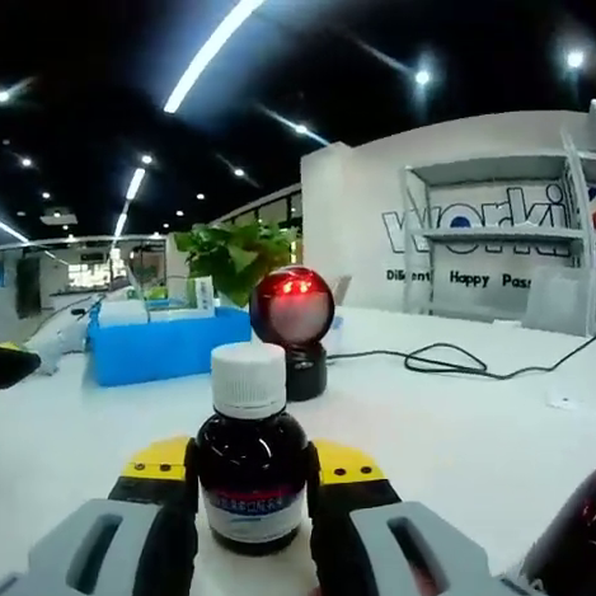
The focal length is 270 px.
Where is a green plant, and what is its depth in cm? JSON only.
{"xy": [238, 254], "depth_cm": 59.6}
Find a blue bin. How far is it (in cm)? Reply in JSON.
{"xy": [155, 350], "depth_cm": 31.7}
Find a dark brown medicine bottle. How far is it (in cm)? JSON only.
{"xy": [252, 445], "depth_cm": 8.8}
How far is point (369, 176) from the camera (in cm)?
249.1
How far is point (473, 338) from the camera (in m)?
0.462
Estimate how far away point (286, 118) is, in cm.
247.9
